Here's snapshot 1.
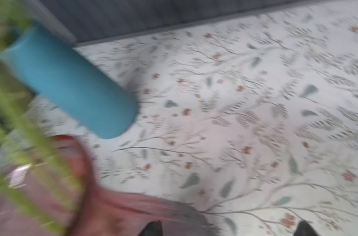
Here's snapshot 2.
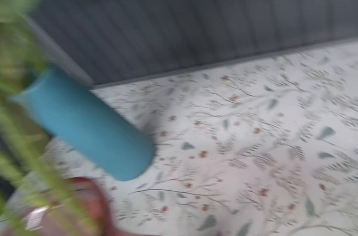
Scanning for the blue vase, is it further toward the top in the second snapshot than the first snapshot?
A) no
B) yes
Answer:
A
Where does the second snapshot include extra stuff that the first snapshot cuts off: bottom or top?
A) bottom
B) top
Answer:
B
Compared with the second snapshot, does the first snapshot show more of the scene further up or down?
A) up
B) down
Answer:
B
